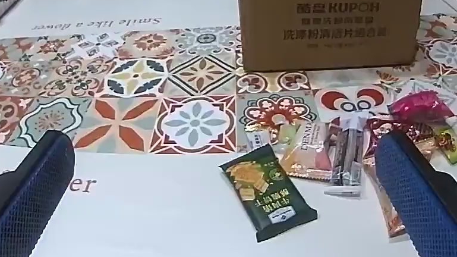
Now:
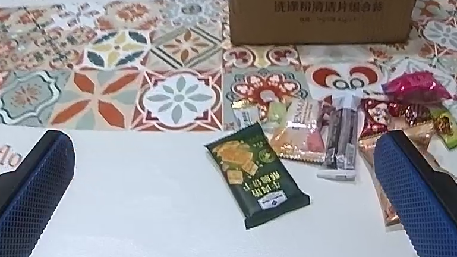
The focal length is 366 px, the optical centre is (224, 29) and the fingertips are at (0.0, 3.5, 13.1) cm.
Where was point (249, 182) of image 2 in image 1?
[260, 199]
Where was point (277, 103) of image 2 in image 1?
[288, 125]
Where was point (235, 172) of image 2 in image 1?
[247, 189]
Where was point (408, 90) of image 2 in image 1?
[412, 110]
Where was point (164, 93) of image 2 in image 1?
[181, 119]
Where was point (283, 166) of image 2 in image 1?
[292, 184]
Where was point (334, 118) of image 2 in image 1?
[341, 138]
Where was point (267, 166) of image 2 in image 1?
[277, 184]
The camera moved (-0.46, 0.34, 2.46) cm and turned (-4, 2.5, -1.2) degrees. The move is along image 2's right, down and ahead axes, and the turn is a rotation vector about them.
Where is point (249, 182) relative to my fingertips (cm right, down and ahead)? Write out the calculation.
In image 1: (260, 199)
Lens distortion: too large to triangulate
Depth ≈ 26.4 cm
Right of the camera ≈ 1.9 cm
Down from the camera ≈ 11.8 cm
From the fingertips = (right, down, depth) - fingertips = (1.9, 11.8, 26.4) - (0.0, 3.5, 13.1) = (1.9, 8.3, 13.3) cm
Would the fingertips close on that exact spot? no
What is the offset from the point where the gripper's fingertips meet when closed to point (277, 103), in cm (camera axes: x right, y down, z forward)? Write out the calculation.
In image 1: (288, 125)
Lens distortion: small
Without the rotation = (288, 125) rotated by (4, -2.5, 1.2) degrees = (269, 99)
Parallax in x = 269 - 277 = -8 px, too small to triangulate
Depth ≈ 34.6 cm
Right of the camera ≈ 5.2 cm
Down from the camera ≈ 7.1 cm
From the fingertips = (right, down, depth) - fingertips = (5.2, 7.1, 34.6) - (0.0, 3.5, 13.1) = (5.2, 3.6, 21.5) cm
Would the fingertips close on that exact spot? no
